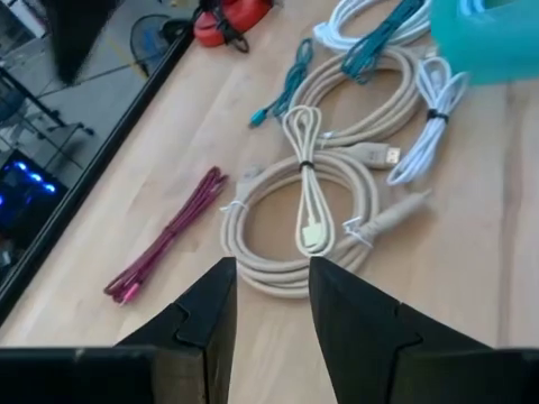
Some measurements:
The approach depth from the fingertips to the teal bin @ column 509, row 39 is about 17.8 cm.
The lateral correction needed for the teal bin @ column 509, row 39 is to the right.
